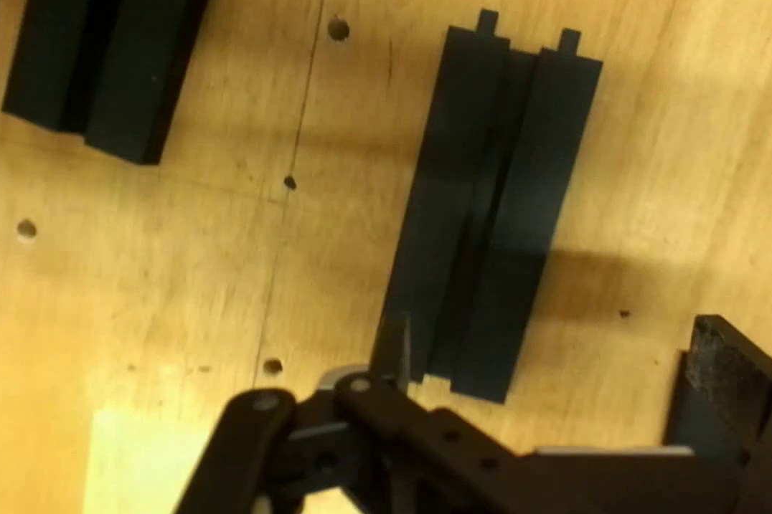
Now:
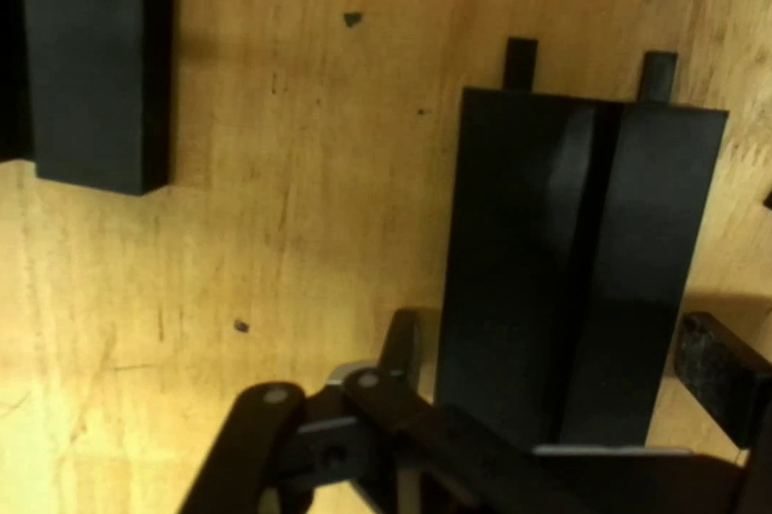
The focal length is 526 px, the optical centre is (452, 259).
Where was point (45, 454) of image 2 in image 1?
out of view
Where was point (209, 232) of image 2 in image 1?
[521, 423]
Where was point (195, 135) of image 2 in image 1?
[525, 369]
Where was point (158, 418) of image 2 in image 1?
out of view
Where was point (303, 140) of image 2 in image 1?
[587, 375]
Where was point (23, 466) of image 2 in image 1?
out of view
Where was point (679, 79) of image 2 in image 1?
out of view
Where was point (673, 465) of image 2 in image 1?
on the gripper
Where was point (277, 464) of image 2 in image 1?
on the gripper
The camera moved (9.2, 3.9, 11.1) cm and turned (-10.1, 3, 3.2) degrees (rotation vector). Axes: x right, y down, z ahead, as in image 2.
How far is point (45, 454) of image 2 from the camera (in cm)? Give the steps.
Match in image 1: out of view, so can't triangulate
Estimated depth ≈ 17.5 cm
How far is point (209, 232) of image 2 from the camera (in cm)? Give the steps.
Match in image 1: (521, 423)
Lens distortion: small
Without the rotation = (521, 423) rotated by (10.1, -3, -3.2) degrees = (497, 322)
Shift in x = 497 - 209 = 288 px
Pixels from centre = 497 - 452 = 45 px
Depth = (focal length * move right - pixels from centre * move ahead) / shift = (526 * 9.2 - 45 * 11.1) / 288 = (4839.2 - 499.5) / 288 = 4339.7 / 288 = 15.1 cm
